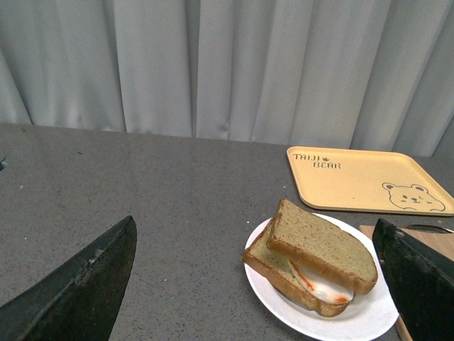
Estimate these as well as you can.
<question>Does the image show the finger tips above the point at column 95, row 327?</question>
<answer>Yes.</answer>
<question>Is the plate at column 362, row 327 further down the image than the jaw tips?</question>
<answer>Yes.</answer>
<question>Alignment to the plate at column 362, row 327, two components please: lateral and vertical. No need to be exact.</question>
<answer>The gripper is lined up with the plate at column 362, row 327 once it moves 14 cm to the right and 24 cm down.</answer>
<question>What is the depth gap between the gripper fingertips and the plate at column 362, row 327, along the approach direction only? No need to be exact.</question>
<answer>The forward offset of the plate at column 362, row 327 from the gripper's fingertips along the approach axis is 11 cm.</answer>
